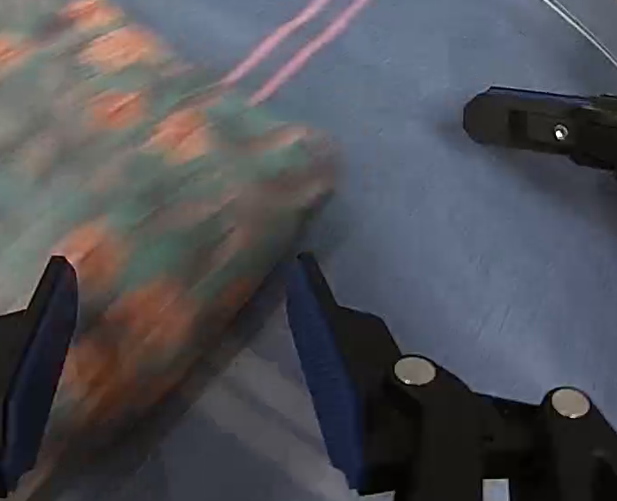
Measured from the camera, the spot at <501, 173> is 234 millimeters away.
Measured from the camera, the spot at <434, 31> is 269 millimeters away.
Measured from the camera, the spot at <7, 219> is 140 millimeters away.
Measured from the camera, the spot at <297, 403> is 157 millimeters away.
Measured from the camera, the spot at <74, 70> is 174 millimeters away.
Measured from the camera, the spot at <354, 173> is 208 millimeters away.
